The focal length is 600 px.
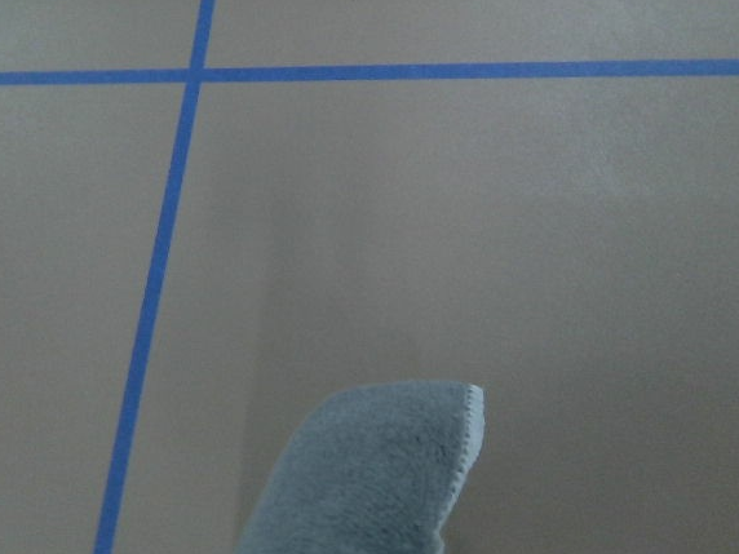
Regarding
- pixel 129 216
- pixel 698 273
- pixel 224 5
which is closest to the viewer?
pixel 698 273

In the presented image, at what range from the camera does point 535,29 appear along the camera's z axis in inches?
14.87

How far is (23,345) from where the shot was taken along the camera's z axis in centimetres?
37.0

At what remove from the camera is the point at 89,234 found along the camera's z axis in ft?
1.263

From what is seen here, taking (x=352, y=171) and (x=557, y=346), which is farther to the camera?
(x=352, y=171)

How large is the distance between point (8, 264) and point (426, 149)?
0.926 feet

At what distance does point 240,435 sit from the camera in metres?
0.335

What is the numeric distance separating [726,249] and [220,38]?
34.3 cm

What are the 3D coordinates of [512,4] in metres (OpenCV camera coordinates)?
(0.092, -0.175, 0.385)

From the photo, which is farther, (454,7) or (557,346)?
(454,7)

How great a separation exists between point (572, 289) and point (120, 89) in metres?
0.327

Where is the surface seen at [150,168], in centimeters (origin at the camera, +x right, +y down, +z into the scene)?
(-14.5, -7.2, 39.2)

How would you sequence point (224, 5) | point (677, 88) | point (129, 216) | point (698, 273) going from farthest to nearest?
point (224, 5) → point (129, 216) → point (677, 88) → point (698, 273)

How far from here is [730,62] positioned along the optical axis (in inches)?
13.90

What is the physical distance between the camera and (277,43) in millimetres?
403

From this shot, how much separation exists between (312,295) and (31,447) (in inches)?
7.43

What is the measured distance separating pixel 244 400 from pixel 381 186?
0.494ft

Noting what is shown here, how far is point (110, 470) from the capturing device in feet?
1.104

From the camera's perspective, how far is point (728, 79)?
35.1 centimetres

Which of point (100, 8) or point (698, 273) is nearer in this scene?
point (698, 273)

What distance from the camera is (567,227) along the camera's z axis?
34.0cm

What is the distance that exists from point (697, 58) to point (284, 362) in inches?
11.89

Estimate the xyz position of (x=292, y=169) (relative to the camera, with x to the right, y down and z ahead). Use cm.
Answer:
(-4.9, -6.8, 37.6)
